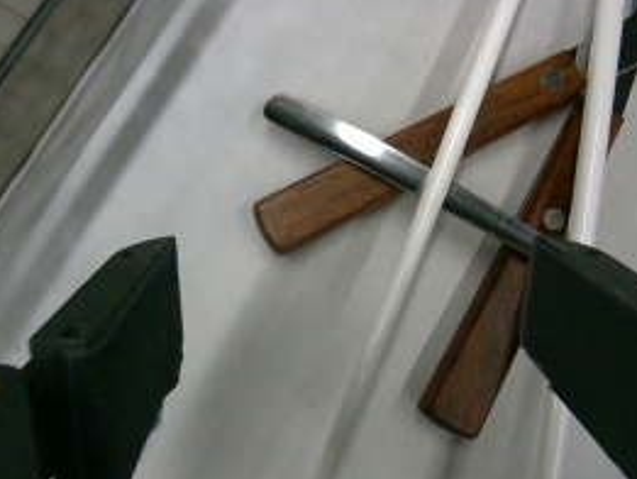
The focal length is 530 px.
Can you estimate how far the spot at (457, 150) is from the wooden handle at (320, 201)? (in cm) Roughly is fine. Around 4 centimetres.
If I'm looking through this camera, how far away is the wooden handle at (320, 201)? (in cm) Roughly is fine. 14 centimetres, roughly.
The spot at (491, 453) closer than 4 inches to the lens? No.
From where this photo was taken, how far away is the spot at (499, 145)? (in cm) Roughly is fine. Approximately 15 centimetres.
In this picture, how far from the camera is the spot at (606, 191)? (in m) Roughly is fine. It's roughly 0.15 metres from the lens.
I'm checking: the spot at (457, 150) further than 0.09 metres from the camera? Yes.
